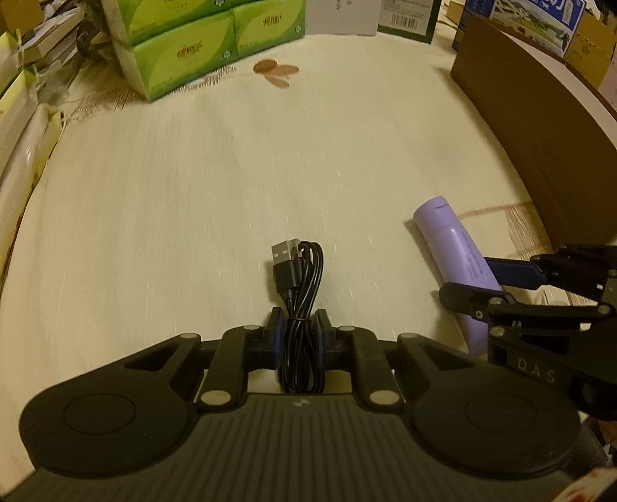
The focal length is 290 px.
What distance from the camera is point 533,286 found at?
0.137 meters

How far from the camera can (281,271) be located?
0.154 metres

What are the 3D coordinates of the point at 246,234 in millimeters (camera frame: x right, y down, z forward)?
(-37, -7, 196)

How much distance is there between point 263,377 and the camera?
14.7 centimetres

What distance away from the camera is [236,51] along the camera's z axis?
0.313 meters

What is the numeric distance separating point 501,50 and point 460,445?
38.3 centimetres

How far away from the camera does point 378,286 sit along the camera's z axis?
0.179 metres

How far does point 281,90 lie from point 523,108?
0.273m

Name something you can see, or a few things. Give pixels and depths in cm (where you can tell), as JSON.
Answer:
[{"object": "coiled black USB cable", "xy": [299, 285]}, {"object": "tube", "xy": [455, 254], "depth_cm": 16.6}]

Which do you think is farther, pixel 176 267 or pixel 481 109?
pixel 481 109

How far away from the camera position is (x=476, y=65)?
10.82 inches

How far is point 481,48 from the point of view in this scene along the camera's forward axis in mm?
252

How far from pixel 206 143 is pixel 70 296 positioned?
178mm

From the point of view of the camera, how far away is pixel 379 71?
324mm

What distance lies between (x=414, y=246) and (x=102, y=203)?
0.854 ft

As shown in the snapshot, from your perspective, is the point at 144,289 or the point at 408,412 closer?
the point at 408,412

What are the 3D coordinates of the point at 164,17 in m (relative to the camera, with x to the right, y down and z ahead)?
(-0.147, -0.245, 0.209)

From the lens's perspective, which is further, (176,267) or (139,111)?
(139,111)
